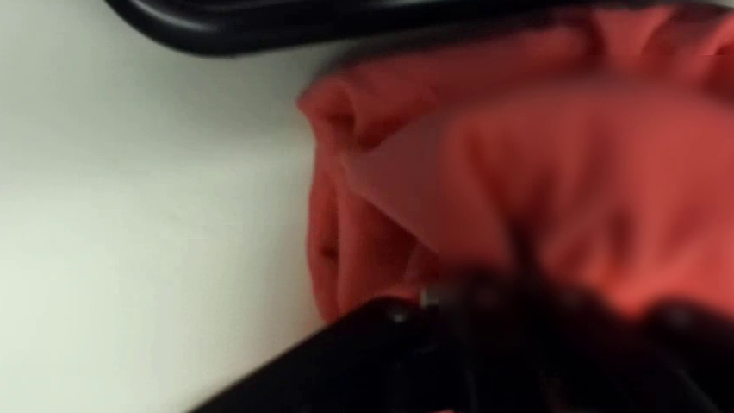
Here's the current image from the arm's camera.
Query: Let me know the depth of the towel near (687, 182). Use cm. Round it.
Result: 14 cm
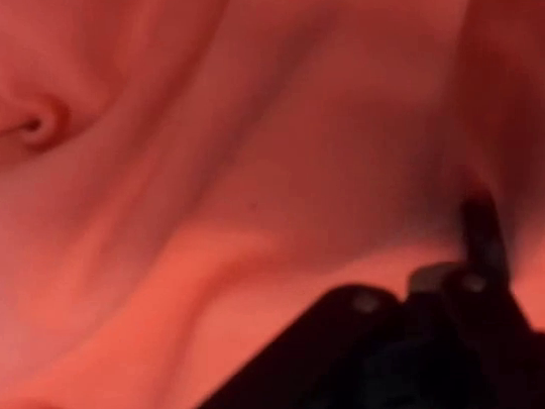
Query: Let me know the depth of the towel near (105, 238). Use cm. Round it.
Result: 17 cm
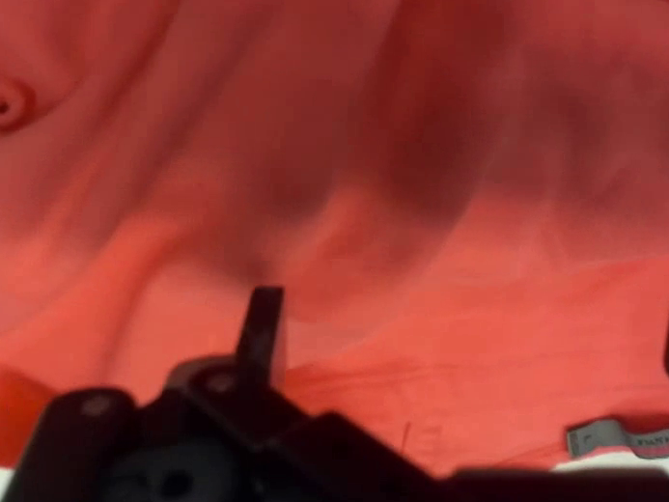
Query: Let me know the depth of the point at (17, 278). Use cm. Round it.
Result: 18 cm
